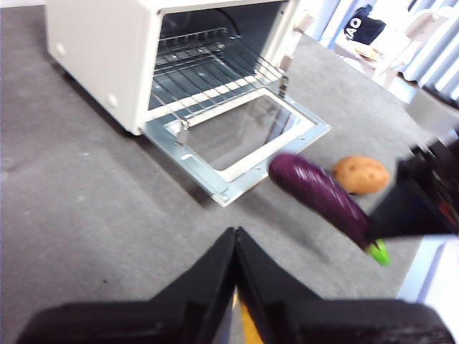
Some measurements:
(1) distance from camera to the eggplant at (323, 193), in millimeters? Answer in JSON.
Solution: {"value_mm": 348}
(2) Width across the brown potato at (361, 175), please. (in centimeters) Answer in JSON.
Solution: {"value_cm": 6.0}
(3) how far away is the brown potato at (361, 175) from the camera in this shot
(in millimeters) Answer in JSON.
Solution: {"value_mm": 503}
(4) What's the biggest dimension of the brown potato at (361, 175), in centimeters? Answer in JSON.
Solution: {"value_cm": 8.7}
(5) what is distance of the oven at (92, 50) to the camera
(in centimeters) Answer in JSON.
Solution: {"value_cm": 40.4}
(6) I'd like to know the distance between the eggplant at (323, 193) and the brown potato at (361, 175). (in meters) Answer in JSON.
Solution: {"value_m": 0.187}
